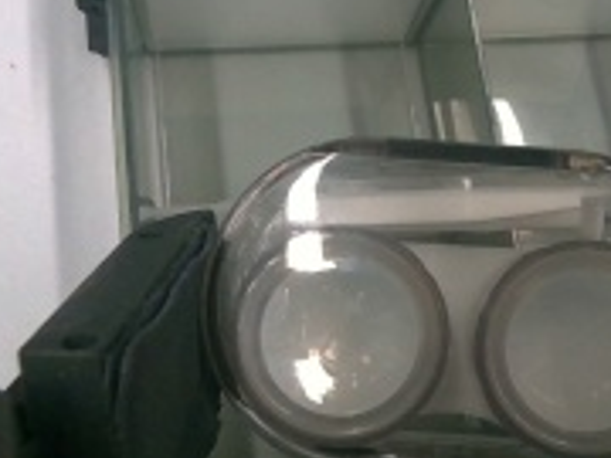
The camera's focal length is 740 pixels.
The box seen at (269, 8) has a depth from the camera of 154 mm.
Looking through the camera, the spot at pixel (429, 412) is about 83 mm away.
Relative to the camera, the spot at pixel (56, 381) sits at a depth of 67 mm.
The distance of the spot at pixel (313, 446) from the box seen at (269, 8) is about 100 mm.
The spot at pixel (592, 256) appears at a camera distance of 80 mm.
